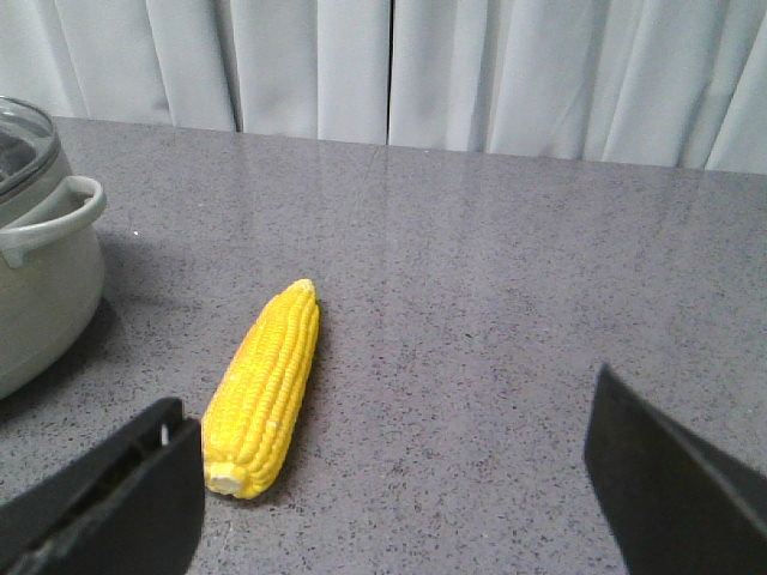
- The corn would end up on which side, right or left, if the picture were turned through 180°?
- right
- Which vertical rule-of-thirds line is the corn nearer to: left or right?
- left
